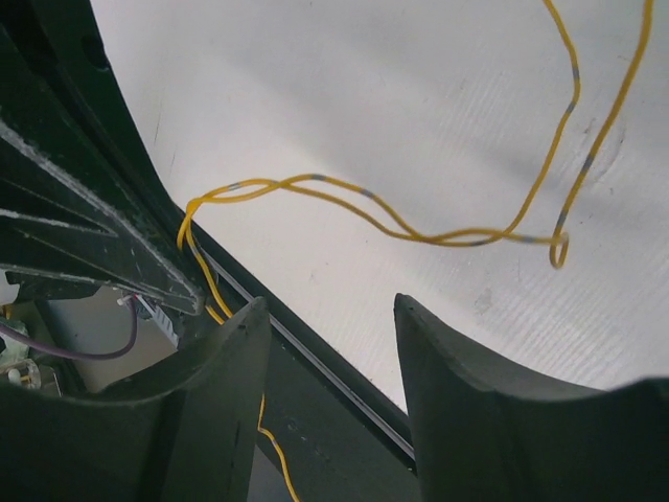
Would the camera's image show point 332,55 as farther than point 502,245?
Yes

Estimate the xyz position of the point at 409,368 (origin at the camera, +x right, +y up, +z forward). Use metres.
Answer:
(0.022, -0.034, 0.122)

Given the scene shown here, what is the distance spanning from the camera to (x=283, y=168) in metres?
0.353

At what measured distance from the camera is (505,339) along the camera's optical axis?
0.263 m

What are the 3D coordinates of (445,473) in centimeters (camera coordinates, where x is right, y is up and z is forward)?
(2.3, -4.5, 8.4)

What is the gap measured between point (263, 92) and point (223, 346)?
30.5 cm

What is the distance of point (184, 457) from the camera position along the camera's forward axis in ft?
0.213

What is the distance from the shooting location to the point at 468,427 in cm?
6.9

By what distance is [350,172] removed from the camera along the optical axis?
313 mm

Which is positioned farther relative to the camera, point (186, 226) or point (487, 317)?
point (487, 317)

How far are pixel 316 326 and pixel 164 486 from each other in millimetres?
298

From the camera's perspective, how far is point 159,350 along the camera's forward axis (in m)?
0.527

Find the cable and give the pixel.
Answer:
(420, 237)

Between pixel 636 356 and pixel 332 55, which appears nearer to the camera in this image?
pixel 636 356

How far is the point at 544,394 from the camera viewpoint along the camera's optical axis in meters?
0.061

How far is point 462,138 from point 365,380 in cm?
20.2

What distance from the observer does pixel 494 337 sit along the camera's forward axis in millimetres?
266

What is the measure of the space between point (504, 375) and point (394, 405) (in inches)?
10.46
